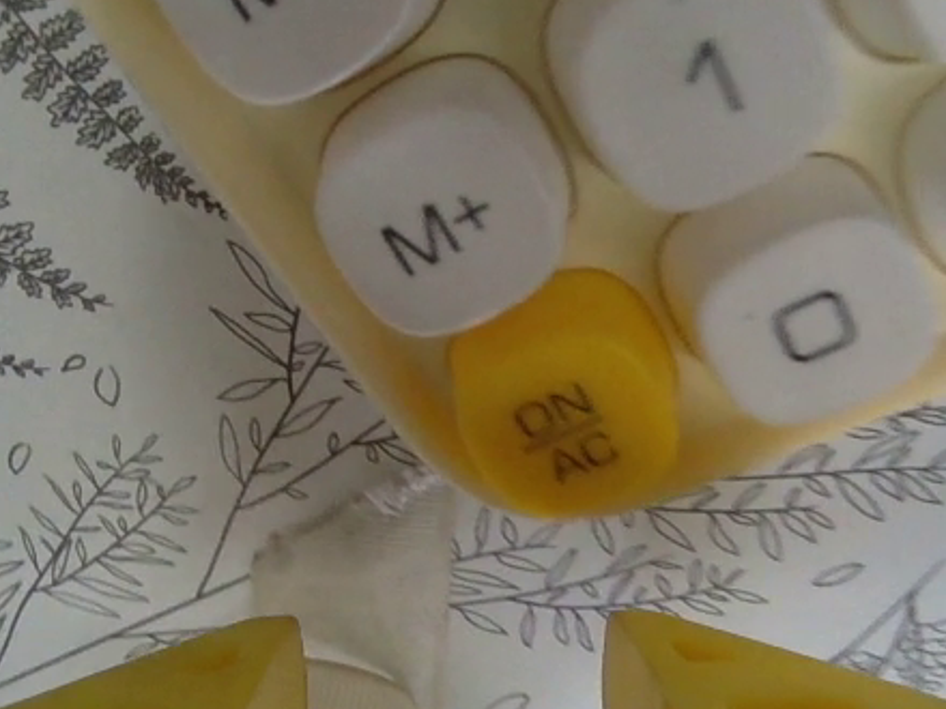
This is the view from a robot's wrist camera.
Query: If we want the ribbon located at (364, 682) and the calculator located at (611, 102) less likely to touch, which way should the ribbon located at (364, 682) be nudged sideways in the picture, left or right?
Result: left
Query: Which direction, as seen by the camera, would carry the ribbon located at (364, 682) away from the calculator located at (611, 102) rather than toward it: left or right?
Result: left
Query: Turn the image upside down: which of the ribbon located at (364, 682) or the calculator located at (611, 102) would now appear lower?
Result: the calculator
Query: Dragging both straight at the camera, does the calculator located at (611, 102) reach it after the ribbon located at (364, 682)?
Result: no
